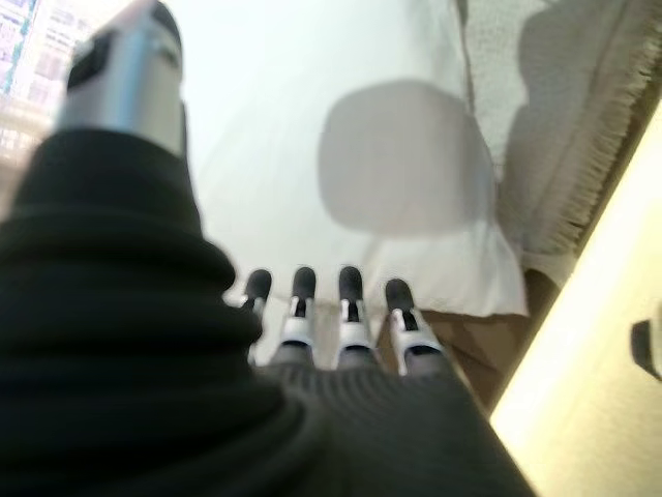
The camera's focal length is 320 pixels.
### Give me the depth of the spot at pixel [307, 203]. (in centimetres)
33.5 cm.

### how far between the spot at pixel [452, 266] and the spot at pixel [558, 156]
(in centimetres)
16.7 cm.

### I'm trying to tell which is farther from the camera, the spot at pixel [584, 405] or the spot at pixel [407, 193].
The spot at pixel [584, 405].

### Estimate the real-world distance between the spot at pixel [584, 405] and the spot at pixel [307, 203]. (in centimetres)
46.0 cm.

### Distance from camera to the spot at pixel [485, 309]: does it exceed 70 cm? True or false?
False.

